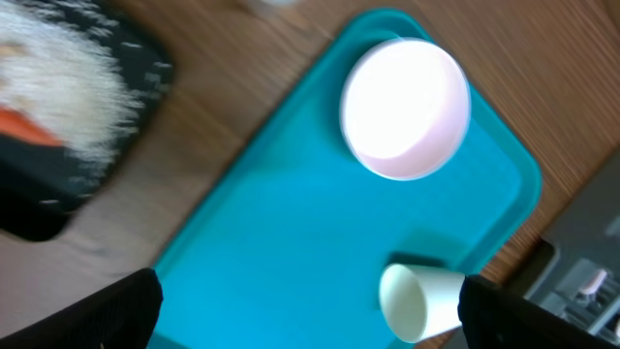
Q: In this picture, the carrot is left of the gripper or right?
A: left
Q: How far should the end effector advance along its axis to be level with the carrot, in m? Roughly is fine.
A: 0.16
